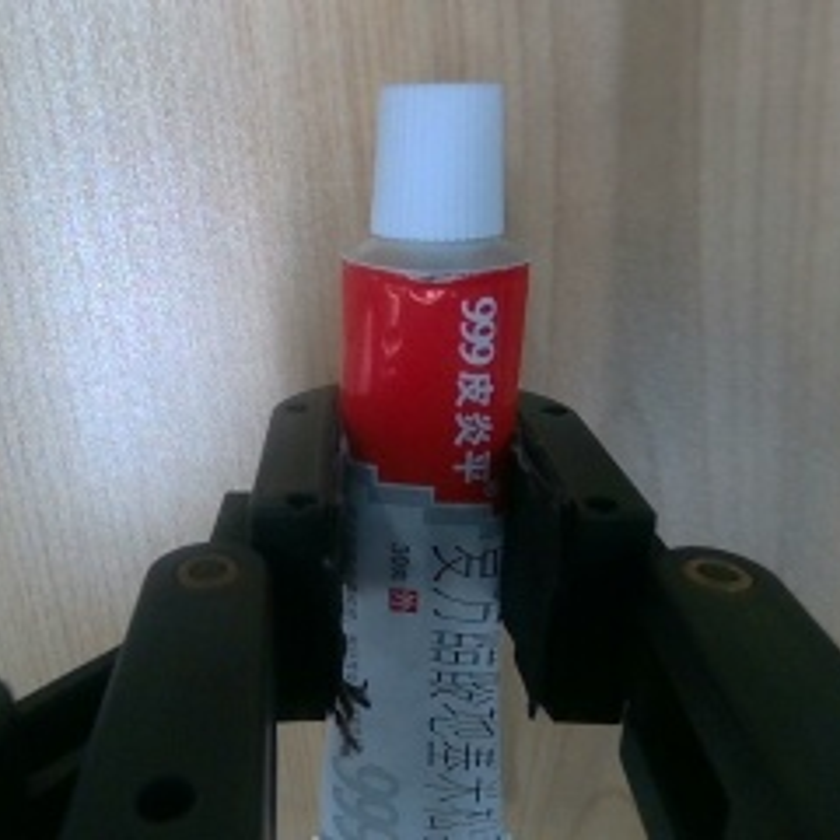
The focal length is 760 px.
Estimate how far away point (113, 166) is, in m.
0.11
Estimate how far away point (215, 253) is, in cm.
11.0
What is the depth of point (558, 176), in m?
0.11
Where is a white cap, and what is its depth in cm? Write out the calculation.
Position in the image: (439, 155)
Edges: (437, 85), (437, 239)
Apparent size = 239 − 85 = 154 px
Actual size ≈ 1.5 cm
Distance from the camera = focal length × actual size / apparent size = 760 × 1.5 / 154 = 7.4 cm
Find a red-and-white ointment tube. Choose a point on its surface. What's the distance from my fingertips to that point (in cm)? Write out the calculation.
Where the fingertips would meet: at (402, 463), depth ≈ 11.2 cm
Red-and-white ointment tube: at (439, 271), depth ≈ 7.8 cm
Ahead = object depth − fingertip depth = 7.8 − 11.2 = -3.4 cm
Right of the fingertips ≈ 0.1 cm
Down from the fingertips ≈ -2.2 cm
Straight-line distance = √(ahead² + right² + down²) = √((-3.4)² + 0.1² + (-2.2)²) = 4.1 cm
